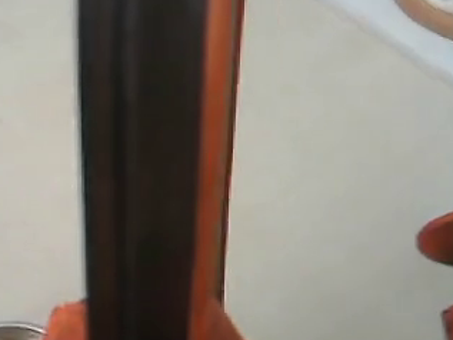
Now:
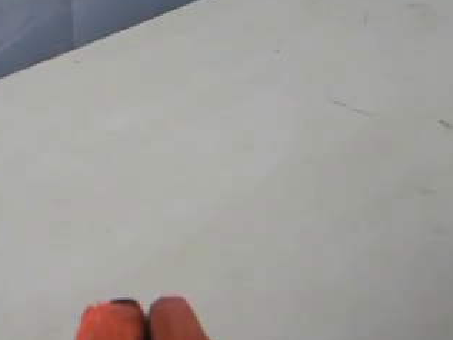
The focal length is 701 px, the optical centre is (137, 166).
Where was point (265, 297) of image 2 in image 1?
out of view
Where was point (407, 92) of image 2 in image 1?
out of view
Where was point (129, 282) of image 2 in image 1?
out of view
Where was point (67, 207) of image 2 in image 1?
out of view
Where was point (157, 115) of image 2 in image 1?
out of view
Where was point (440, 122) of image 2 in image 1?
out of view
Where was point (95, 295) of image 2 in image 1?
out of view
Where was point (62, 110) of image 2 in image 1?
out of view
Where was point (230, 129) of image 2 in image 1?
out of view
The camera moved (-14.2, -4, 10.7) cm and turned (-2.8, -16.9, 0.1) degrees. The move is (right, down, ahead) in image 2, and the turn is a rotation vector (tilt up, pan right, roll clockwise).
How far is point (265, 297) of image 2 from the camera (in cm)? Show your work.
Match in image 1: out of view, so can't triangulate
Estimated depth ≈ 34.6 cm
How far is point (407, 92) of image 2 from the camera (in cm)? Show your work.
Match in image 1: out of view, so can't triangulate
Estimated depth ≈ 45.2 cm
